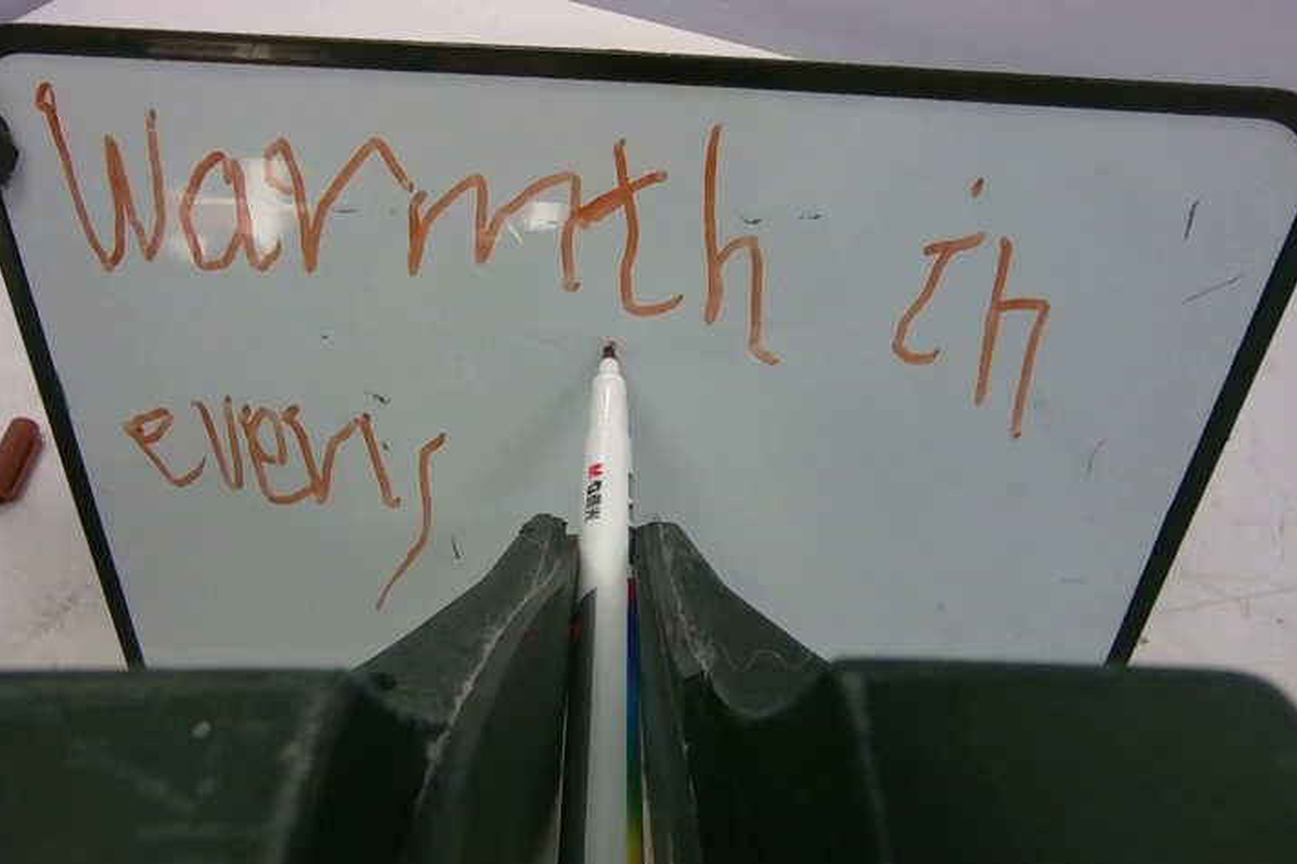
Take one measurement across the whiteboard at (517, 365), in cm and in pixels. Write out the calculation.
True size ≈ 29.5 cm
Edge pixels: (25, 343), (1241, 399)
Size in the image = sqrt((1241 - 25)^2 + (399 - 343)^2) = 1217 px
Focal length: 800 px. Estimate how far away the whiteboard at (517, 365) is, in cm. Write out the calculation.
Distance = focal length * true size / size in the image = 800 * 29.5 / 1217 = 19.4 cm
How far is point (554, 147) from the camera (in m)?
0.168
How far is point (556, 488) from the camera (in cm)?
20.7
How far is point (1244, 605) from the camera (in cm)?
31.7
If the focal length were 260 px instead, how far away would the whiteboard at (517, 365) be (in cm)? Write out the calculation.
Distance = focal length * true size / size in the image = 260 * 29.5 / 1217 = 6.3 cm
